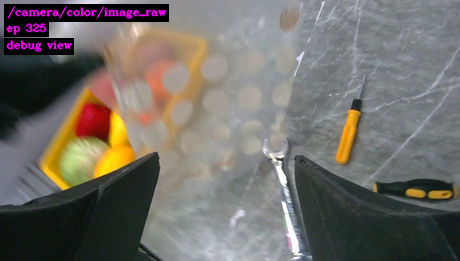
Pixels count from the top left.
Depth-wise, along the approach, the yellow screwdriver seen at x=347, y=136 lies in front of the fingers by 130 millimetres.
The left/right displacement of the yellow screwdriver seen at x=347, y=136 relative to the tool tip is 169 millimetres to the right.
